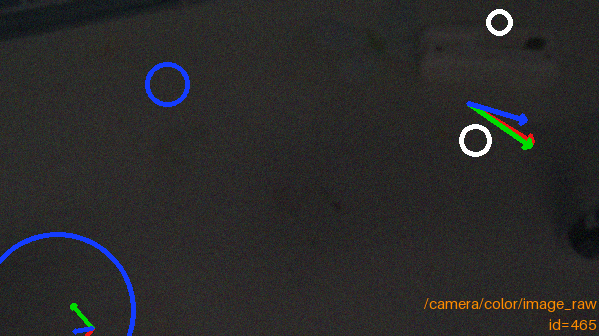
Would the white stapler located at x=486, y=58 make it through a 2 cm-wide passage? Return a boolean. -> False
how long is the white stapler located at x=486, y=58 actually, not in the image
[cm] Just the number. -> 10.5
